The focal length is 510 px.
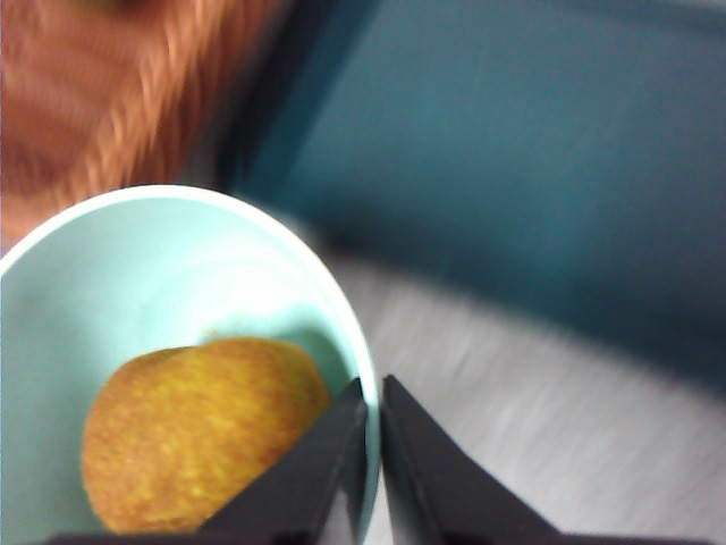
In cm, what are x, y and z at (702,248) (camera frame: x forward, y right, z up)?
(20.3, 13.0, 0.9)

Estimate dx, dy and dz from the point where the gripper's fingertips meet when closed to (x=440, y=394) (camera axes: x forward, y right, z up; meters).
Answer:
(0.090, 0.028, -0.022)

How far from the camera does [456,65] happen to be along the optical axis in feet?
0.814

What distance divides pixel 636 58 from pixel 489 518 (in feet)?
0.754

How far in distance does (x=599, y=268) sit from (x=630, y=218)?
0.025 m

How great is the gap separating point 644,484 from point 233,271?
16.7cm

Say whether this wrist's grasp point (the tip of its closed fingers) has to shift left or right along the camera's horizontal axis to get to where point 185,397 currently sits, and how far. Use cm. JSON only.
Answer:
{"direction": "left", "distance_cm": 4.8}

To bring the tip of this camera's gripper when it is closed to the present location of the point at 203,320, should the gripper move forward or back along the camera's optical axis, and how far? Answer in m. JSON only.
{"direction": "forward", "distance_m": 0.052}

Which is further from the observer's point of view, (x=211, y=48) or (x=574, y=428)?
(x=211, y=48)

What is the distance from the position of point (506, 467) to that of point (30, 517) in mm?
159

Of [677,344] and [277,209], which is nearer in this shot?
[677,344]

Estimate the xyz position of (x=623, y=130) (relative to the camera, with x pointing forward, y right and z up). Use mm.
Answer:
(223, 109, 61)

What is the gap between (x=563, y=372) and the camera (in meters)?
0.205

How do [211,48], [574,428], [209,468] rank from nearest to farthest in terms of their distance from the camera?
[209,468], [574,428], [211,48]

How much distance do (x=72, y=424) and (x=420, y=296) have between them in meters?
0.137

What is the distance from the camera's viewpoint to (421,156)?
0.240 metres

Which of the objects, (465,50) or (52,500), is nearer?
(52,500)

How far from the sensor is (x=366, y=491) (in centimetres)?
10.4

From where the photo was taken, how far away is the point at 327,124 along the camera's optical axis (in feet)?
0.839

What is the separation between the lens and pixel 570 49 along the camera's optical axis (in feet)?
0.780

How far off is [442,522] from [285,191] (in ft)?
0.670

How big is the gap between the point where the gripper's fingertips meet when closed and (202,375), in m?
0.046

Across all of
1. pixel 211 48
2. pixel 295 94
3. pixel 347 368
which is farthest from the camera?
pixel 295 94

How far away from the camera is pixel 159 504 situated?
121 mm

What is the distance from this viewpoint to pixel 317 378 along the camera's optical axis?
14.4 cm

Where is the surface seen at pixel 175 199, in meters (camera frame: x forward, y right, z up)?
(0.128, -0.049, 0.018)

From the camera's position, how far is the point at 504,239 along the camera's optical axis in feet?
0.724
